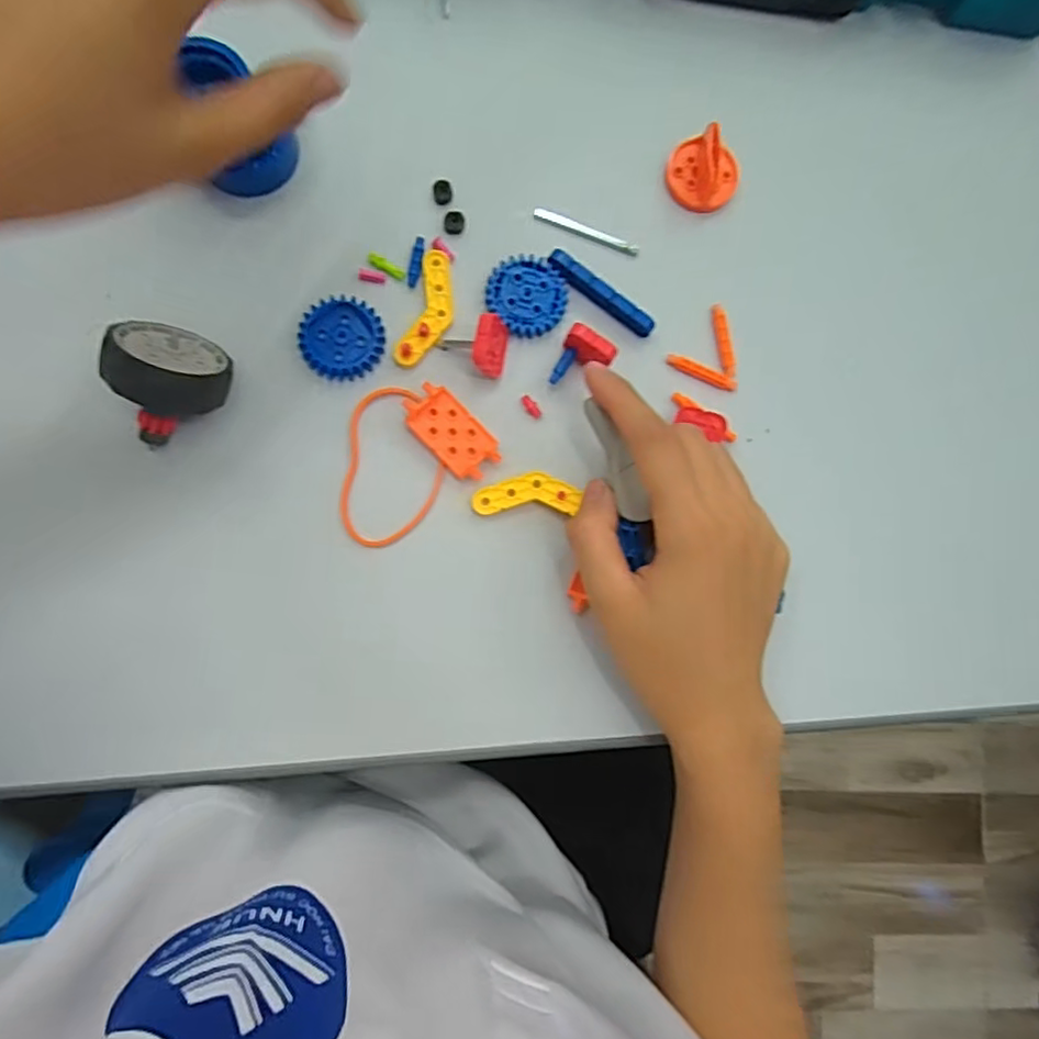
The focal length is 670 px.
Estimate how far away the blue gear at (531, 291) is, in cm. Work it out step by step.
Opposite edges: (484, 296), (568, 296)
True size ≈ 4.1 cm
Size in the image = 568 − 484 = 84 px
Distance from the camera = focal length × true size / size in the image = 670 × 4.1 / 84 = 32.7 cm
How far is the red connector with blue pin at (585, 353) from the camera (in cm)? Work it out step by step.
Opposite edges: (579, 322), (554, 385)
True size ≈ 3.2 cm
Size in the image = √((579 − 554)² + (385 − 322)²) = 68 px
Distance from the camera = focal length × true size / size in the image = 670 × 3.2 / 68 = 31.5 cm
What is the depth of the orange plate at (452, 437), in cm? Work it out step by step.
Opposite edges: (424, 385), (498, 462)
True size ≈ 5.0 cm
Size in the image = √((498 − 424)² + (462 − 385)²) = 107 px
Distance from the camera = focal length × true size / size in the image = 670 × 5.0 / 107 = 31.3 cm
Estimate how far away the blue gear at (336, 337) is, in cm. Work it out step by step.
Opposite edges: (297, 337), (386, 337)
True size ≈ 4.2 cm
Size in the image = 386 − 297 = 89 px
Distance from the camera = focal length × true size / size in the image = 670 × 4.2 / 89 = 31.6 cm
